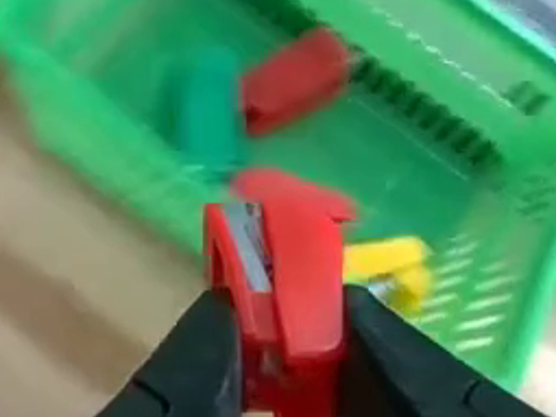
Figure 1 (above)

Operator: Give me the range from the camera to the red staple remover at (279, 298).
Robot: roughly 9.5 centimetres
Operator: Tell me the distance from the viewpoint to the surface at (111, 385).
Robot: roughly 18.7 centimetres
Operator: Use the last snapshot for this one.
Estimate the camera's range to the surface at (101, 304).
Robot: roughly 19.6 centimetres
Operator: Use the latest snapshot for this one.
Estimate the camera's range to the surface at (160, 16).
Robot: roughly 23.8 centimetres
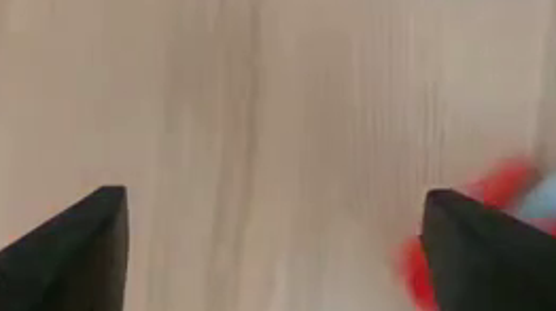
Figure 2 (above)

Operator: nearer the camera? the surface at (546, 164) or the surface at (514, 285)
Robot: the surface at (514, 285)
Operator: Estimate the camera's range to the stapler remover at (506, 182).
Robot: roughly 16.8 centimetres
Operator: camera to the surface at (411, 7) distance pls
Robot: roughly 16.7 centimetres
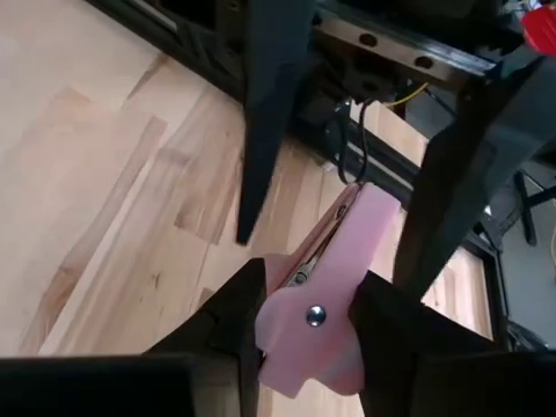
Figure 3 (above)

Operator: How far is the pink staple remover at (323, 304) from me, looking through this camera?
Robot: roughly 8.3 centimetres
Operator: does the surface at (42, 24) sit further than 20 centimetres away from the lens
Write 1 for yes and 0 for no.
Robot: 1
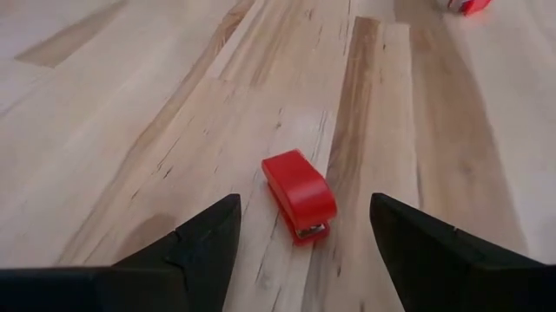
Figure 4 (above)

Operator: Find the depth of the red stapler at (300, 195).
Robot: roughly 10.4 centimetres
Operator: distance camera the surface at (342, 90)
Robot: roughly 17.9 centimetres
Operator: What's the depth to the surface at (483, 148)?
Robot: roughly 15.3 centimetres
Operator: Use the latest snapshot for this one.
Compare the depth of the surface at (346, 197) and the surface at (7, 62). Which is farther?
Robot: the surface at (7, 62)
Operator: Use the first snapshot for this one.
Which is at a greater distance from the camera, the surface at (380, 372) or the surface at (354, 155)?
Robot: the surface at (354, 155)
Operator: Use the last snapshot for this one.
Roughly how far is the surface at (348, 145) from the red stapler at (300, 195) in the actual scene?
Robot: roughly 5.8 centimetres
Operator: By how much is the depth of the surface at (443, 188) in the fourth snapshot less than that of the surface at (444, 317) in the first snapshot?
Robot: 7.1 centimetres
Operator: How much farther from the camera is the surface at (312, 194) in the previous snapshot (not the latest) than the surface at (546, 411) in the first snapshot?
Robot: 19.2 centimetres
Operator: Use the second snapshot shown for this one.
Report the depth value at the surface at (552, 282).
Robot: roughly 7.7 centimetres
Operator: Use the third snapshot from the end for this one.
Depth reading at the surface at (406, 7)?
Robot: roughly 16.7 centimetres
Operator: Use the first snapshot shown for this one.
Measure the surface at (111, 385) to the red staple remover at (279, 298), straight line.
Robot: roughly 10.8 centimetres
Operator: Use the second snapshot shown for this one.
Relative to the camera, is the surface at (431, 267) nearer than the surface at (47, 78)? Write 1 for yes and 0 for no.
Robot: 1
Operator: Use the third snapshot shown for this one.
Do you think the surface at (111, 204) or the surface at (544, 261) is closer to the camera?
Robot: the surface at (111, 204)
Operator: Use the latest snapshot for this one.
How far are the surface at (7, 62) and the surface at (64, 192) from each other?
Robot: roughly 13.1 centimetres
